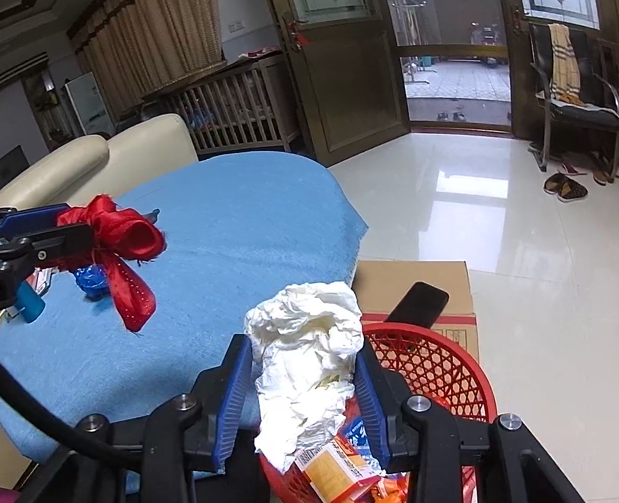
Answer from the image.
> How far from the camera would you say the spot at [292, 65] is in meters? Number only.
1.74
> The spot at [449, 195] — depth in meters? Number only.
1.61
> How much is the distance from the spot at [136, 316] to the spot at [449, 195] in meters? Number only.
1.73
